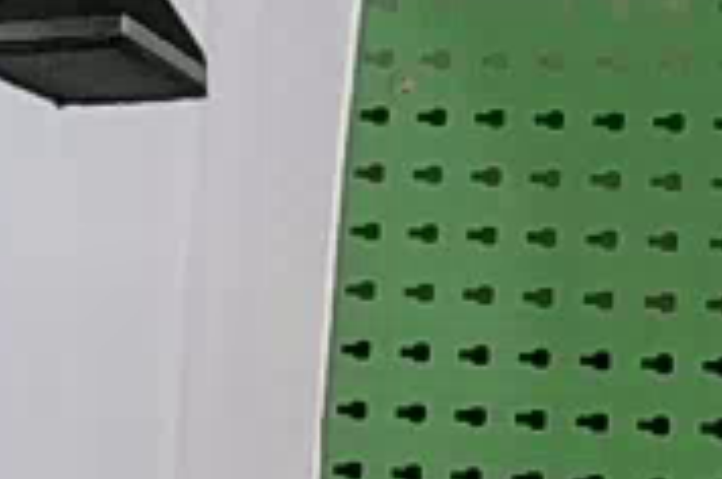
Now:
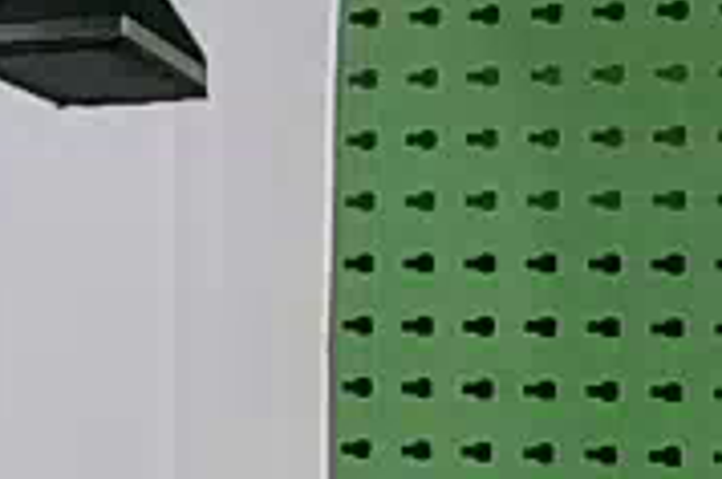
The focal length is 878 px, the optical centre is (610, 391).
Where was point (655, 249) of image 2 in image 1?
[645, 344]
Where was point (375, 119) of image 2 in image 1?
[379, 209]
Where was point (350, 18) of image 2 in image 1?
[361, 114]
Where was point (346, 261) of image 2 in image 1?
[344, 347]
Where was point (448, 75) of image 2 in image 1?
[451, 173]
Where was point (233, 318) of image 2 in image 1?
[230, 400]
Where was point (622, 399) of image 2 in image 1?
out of view
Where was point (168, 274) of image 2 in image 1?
[170, 356]
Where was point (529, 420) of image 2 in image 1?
out of view
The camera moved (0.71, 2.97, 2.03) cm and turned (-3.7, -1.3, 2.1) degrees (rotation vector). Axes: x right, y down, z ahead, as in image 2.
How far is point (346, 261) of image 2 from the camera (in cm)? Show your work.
In image 1: (344, 347)
Lens distortion: small
Corrected for the turn = (344, 347) rotated by (3.7, 1.3, -2.1) degrees = (362, 300)
Shift in y = 300 − 261 = 39 px
Pixels from centre = 300 − 391 = -91 px
Depth = (focal length × move down − pixels from centre × move ahead) ÷ shift = (878 × 2.97 − (-91) × 2.03) ÷ 39 = (2607.66 − (-184.73)) ÷ 39 = 2792.39 ÷ 39 = 71.6 cm
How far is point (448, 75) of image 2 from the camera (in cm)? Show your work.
In image 1: (451, 173)
Lens distortion: small
Corrected for the turn = (451, 173) rotated by (3.7, 1.3, -2.1) degrees = (460, 119)
Shift in y = 119 − 75 = 44 px
Pixels from centre = 119 − 391 = -272 px
Depth = (focal length × move down − pixels from centre × move ahead) ÷ shift = (878 × 2.97 − (-272) × 2.03) ÷ 44 = (2607.66 − (-552.16)) ÷ 44 = 3159.82 ÷ 44 = 71.8 cm
